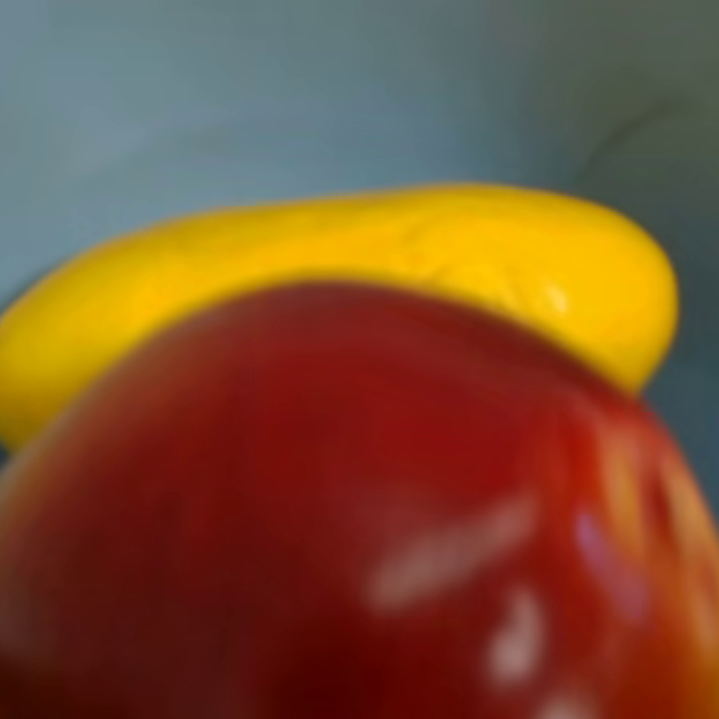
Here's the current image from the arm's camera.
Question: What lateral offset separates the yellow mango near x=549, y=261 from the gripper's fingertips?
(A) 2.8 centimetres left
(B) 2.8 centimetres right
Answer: B

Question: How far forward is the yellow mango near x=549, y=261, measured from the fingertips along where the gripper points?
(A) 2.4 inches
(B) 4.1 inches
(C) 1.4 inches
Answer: A

